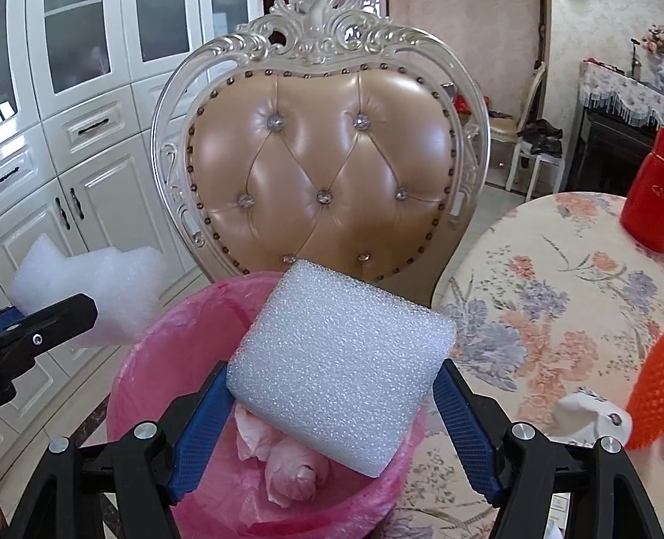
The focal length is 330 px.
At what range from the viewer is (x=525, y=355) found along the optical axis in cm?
26.6

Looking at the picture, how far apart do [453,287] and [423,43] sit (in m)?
0.38

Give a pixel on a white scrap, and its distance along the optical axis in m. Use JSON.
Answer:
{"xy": [591, 413], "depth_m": 0.163}

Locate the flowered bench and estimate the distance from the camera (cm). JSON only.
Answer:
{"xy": [570, 305], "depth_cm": 31.0}

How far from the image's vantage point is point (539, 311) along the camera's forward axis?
309 mm

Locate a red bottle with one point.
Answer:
(657, 189)

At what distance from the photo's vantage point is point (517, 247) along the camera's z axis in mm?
401

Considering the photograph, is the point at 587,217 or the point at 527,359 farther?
the point at 587,217

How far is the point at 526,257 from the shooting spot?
1.262ft

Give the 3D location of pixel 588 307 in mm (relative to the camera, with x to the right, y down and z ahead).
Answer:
(314, 42, 306)

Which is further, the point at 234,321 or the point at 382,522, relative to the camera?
the point at 234,321

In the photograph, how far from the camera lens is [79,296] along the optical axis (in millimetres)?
126

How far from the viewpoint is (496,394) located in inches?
9.35

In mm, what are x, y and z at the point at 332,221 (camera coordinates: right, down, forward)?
(0, -75, 507)

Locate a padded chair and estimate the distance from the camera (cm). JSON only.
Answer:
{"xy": [322, 163], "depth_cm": 46.3}

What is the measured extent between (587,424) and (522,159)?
257.0 cm

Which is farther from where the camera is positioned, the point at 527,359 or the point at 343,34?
the point at 343,34

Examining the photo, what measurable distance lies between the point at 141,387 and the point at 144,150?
3.888 feet

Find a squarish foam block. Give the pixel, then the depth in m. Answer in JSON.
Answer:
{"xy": [340, 366], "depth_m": 0.105}

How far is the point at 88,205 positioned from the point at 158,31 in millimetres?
743

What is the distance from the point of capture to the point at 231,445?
344 millimetres

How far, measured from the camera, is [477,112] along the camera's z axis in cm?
43.9
